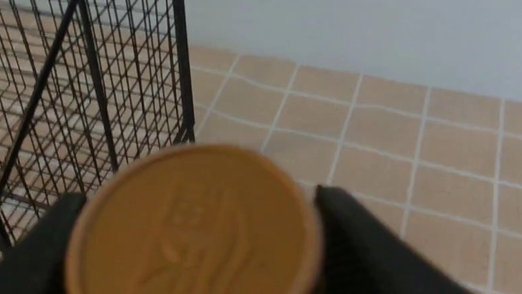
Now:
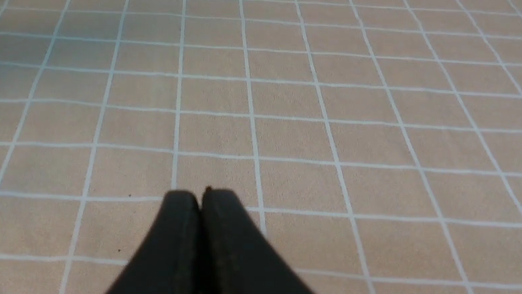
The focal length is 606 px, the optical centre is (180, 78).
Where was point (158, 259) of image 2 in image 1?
on the gripper
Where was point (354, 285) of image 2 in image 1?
out of view
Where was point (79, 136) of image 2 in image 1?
out of view
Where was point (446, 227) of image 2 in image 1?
out of view
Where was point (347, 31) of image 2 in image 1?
out of view
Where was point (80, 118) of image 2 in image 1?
out of view
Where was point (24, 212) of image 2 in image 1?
out of view
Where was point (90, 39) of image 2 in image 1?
hidden
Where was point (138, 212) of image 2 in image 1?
out of view
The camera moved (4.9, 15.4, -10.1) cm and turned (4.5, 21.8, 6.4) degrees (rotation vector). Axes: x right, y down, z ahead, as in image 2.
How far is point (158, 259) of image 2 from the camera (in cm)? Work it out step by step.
Match in image 1: it moves with the camera, so can't triangulate
Depth by eye ≈ 8.8 cm
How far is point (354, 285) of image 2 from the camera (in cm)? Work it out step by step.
Match in image 1: out of view, so can't triangulate
Depth by eye ≈ 29.3 cm
